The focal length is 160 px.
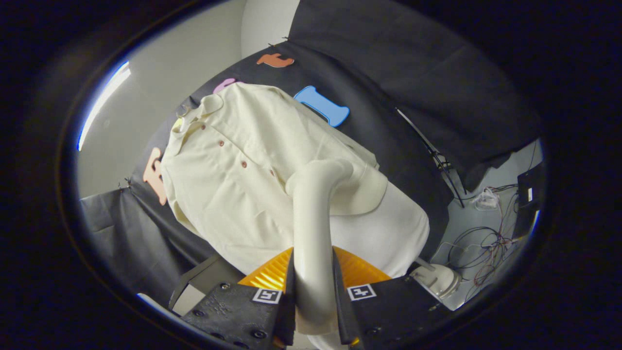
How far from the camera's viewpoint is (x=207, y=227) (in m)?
0.282

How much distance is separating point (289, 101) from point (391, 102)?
688 mm

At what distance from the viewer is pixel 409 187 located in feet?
2.272

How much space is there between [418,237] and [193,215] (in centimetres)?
50.9

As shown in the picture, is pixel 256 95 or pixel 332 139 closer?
pixel 332 139

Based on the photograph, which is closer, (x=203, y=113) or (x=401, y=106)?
(x=203, y=113)

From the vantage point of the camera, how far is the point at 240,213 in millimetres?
293

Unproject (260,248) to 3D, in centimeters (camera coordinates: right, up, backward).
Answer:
(-10.8, -15.3, -28.0)

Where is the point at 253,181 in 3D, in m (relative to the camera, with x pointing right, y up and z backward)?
(-0.123, 0.001, -0.302)

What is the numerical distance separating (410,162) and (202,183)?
0.855 meters

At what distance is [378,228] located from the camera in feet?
0.907

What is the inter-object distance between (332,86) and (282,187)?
0.745 meters

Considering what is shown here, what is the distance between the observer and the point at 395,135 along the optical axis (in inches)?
27.07

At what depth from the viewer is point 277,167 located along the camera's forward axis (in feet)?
1.001

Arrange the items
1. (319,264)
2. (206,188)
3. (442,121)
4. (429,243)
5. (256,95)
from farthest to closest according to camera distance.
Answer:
1. (429,243)
2. (442,121)
3. (256,95)
4. (206,188)
5. (319,264)

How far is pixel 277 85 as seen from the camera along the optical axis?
71.4 centimetres

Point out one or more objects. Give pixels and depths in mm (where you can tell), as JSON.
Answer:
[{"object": "garment steamer", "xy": [311, 228]}, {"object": "cream button-front shirt", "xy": [228, 184], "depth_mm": 303}, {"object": "dark box", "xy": [529, 189]}, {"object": "pale grey floor", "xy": [505, 180]}]

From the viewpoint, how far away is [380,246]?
27.0 cm
